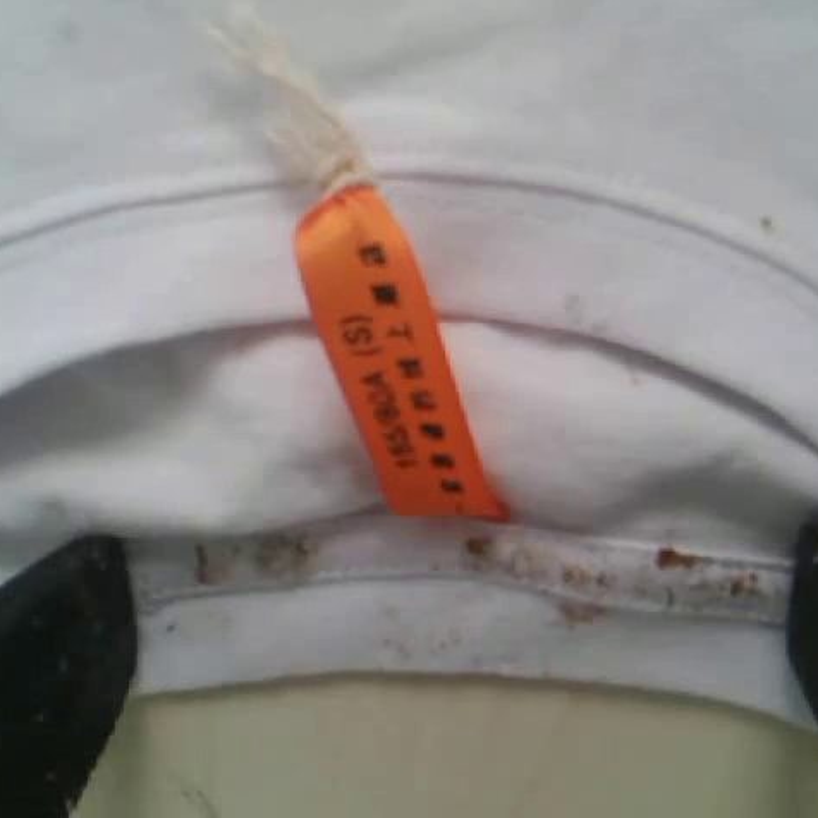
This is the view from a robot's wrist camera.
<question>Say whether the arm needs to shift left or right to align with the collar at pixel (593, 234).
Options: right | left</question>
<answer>right</answer>
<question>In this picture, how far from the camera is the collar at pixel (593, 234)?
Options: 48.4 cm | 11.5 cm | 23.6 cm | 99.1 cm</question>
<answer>11.5 cm</answer>
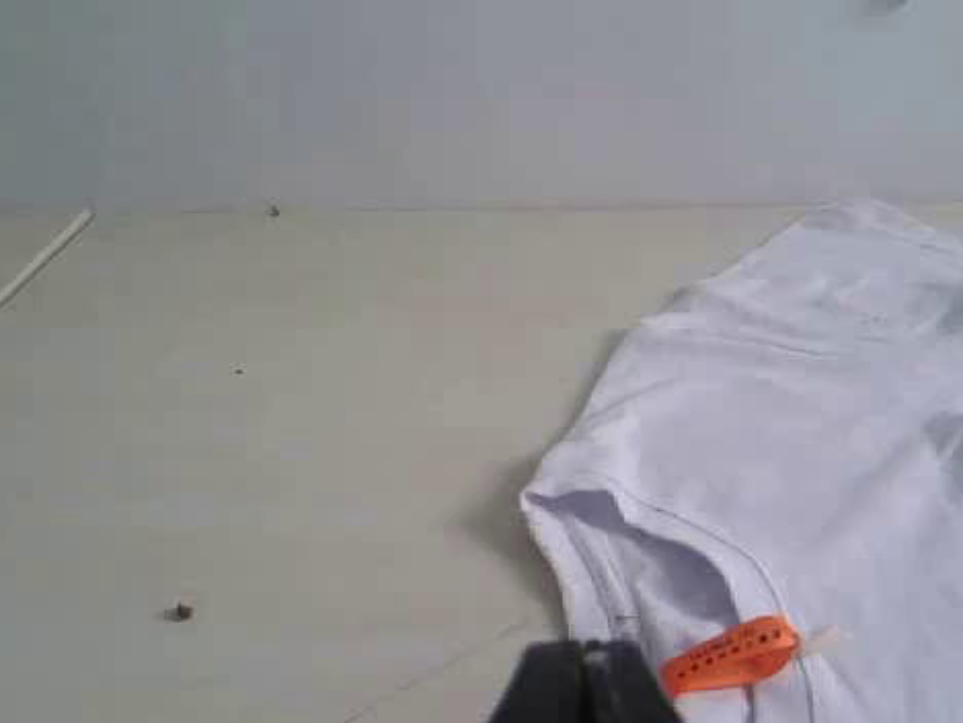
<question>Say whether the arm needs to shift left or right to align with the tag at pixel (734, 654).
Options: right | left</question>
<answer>right</answer>
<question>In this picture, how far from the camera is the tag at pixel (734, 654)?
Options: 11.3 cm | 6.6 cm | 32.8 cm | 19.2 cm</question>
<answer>32.8 cm</answer>
